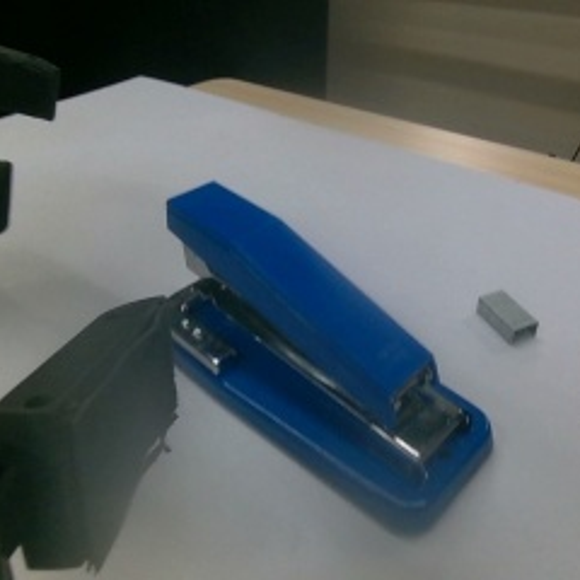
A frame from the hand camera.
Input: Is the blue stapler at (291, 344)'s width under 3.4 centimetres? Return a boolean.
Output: False
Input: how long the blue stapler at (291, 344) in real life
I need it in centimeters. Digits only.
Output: 12.9
